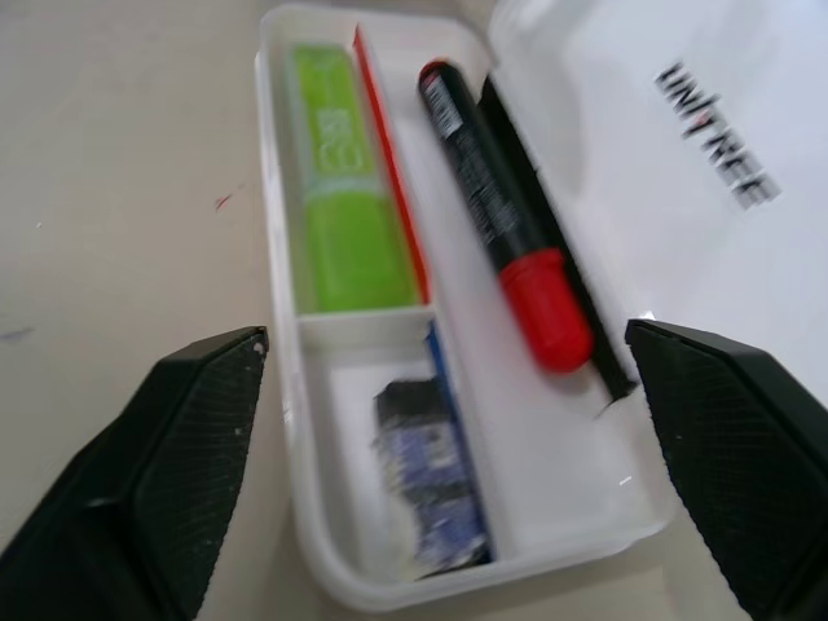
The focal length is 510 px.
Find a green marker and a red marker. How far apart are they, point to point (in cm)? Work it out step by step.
Green marker: at (360, 259), depth ≈ 14.1 cm
Red marker: at (531, 265), depth ≈ 14.6 cm
Difference across the image ≈ 4.8 cm
Depth difference = 14.6 − 14.1 = 0.5 cm
Distance = √(difference across the image² + depth difference²) = √(4.8² + 0.5²) = 4.8 cm
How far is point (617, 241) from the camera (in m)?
0.154
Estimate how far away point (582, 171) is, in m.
0.168
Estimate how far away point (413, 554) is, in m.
0.110
